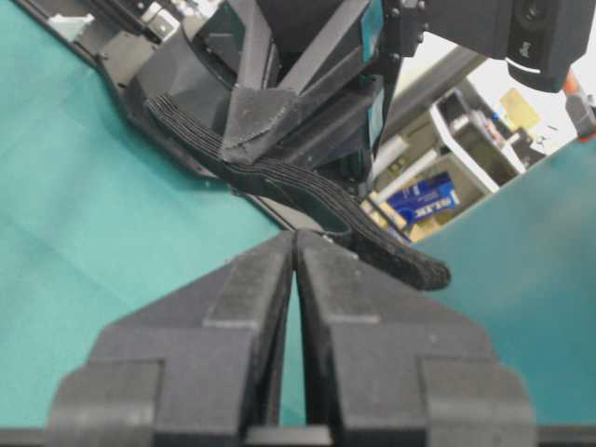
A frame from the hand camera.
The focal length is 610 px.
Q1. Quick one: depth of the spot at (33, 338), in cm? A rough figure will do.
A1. About 37 centimetres

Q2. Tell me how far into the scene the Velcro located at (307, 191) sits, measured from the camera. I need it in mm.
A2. About 192 millimetres

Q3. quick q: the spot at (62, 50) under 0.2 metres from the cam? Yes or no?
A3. No

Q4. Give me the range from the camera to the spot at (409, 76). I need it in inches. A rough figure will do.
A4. About 108 inches

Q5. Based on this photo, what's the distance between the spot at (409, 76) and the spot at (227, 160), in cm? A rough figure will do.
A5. About 268 centimetres

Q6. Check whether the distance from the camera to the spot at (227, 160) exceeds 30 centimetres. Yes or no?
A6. No

